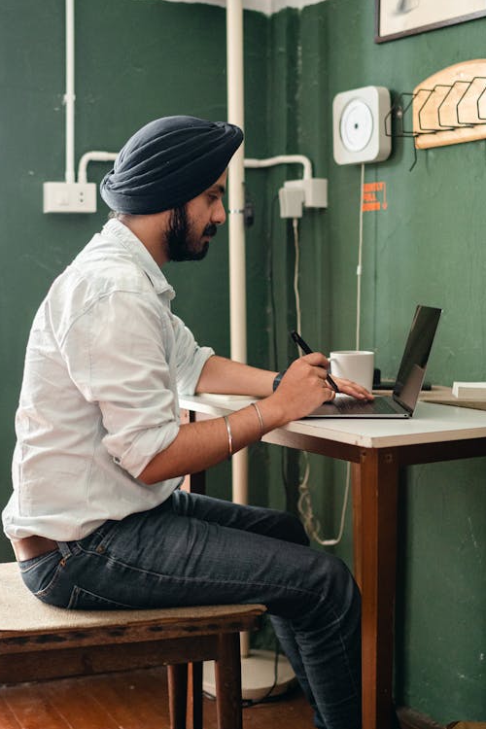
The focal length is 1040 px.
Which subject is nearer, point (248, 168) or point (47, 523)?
point (47, 523)

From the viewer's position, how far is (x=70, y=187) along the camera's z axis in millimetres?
2734

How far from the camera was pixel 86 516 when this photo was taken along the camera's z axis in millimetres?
1760

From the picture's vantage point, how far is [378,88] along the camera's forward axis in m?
2.54

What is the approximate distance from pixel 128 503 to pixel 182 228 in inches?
20.8

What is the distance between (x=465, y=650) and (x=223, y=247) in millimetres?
1288

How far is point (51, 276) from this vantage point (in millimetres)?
2765

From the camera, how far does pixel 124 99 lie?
283 centimetres

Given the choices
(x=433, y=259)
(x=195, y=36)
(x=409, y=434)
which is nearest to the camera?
(x=409, y=434)

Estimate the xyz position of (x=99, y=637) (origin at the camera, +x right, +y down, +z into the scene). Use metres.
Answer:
(-0.23, 0.45, 1.72)

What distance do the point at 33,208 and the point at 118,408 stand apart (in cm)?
119

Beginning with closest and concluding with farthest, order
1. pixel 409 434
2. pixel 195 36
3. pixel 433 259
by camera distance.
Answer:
pixel 409 434 < pixel 433 259 < pixel 195 36

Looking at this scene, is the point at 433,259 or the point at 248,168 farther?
the point at 248,168

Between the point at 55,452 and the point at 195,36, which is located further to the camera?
the point at 195,36

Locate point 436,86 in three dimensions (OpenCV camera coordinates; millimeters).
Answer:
(449, -644, 2388)

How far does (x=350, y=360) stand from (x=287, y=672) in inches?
42.3

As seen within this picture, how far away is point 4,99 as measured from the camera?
8.81 feet

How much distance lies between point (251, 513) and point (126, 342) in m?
0.63

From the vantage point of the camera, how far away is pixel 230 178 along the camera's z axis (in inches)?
111

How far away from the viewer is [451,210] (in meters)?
2.40

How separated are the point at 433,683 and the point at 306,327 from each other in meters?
1.01

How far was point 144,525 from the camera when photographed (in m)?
1.80

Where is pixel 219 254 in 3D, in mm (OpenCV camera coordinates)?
(-69, -319, 2998)
